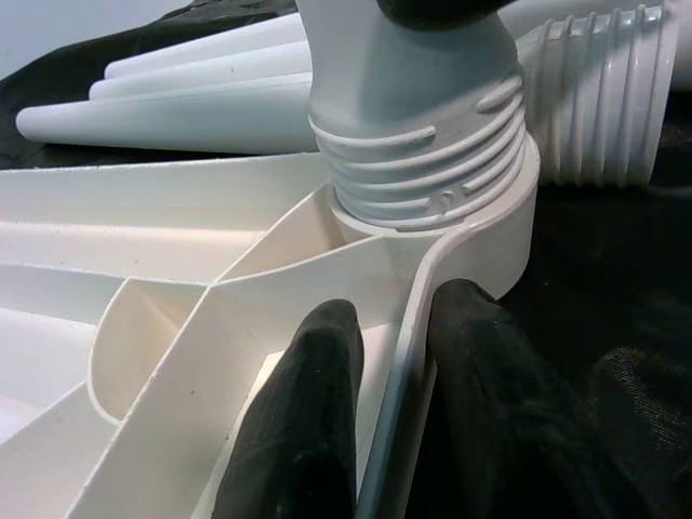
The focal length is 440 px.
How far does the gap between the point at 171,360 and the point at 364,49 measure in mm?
90

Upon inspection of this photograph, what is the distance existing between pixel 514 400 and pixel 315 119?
3.01 inches

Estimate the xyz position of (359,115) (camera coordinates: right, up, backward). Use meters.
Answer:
(0.002, 0.031, -0.096)

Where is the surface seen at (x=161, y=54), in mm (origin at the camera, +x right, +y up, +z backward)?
(-132, 145, -309)

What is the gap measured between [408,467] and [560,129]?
0.107m

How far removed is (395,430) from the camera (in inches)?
3.03

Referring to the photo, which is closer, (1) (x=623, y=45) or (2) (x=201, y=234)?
(1) (x=623, y=45)

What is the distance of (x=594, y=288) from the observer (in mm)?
122

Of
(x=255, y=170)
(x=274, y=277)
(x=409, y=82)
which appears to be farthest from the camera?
(x=255, y=170)

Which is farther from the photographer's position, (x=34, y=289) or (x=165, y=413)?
(x=34, y=289)

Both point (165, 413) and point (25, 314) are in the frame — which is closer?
point (165, 413)

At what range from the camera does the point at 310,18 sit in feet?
0.296

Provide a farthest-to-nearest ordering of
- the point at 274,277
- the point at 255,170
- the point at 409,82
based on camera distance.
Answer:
the point at 255,170
the point at 274,277
the point at 409,82

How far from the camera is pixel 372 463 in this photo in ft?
0.247

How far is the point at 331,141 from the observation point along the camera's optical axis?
103 millimetres

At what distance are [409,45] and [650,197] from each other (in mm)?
98

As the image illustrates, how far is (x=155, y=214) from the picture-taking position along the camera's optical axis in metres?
0.221

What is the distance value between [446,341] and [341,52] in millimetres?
61

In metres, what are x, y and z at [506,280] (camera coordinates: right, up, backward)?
(0.045, -0.006, -0.126)

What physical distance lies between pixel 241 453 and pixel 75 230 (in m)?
0.247

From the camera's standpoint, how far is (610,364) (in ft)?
0.357

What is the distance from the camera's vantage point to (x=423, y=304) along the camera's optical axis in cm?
9.2

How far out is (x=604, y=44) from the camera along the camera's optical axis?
0.117m
